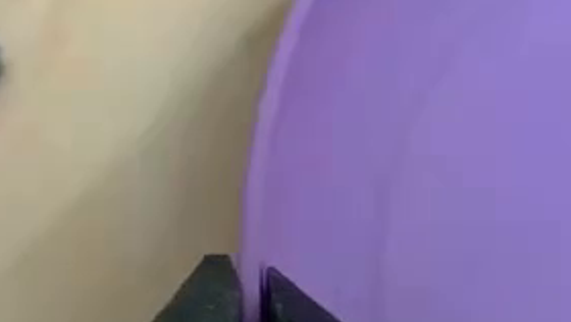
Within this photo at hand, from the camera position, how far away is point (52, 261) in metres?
0.13

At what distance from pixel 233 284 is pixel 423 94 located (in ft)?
0.22

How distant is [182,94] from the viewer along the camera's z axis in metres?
0.14

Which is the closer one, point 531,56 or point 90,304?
point 90,304

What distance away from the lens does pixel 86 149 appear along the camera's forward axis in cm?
13.1

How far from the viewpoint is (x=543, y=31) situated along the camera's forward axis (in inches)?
6.01

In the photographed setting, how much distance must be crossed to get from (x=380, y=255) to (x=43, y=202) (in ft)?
0.22

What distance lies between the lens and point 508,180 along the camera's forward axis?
0.15m

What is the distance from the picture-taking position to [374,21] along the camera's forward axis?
13.1 centimetres

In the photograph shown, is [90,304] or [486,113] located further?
[486,113]

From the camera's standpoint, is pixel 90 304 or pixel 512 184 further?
pixel 512 184

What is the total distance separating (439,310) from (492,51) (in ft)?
0.18

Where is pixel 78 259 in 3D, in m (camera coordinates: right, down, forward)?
(-0.041, 0.020, 0.128)

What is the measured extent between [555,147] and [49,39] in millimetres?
109

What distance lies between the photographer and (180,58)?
14.0 centimetres

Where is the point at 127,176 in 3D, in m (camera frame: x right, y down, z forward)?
(-0.032, 0.003, 0.133)

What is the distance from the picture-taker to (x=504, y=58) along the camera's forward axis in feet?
0.49

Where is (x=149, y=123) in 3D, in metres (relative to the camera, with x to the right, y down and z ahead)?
(-0.028, -0.008, 0.136)

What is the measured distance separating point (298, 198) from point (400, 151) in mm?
28

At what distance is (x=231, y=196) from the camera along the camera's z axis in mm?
139
